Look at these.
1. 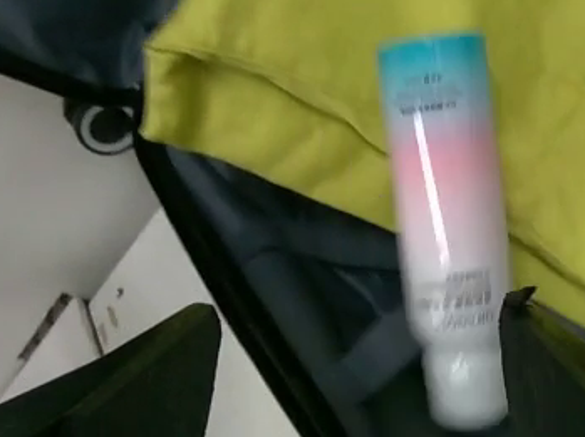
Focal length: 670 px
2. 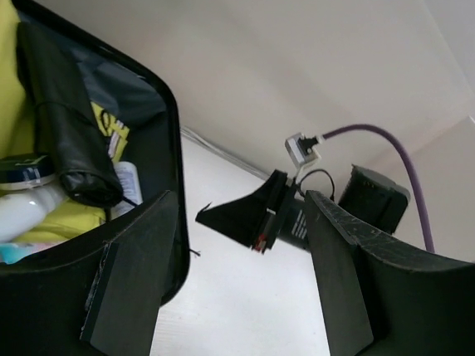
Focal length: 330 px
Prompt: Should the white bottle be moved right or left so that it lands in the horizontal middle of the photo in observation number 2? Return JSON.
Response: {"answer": "right"}

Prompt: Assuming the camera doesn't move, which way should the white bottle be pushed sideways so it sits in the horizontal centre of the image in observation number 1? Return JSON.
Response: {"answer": "left"}

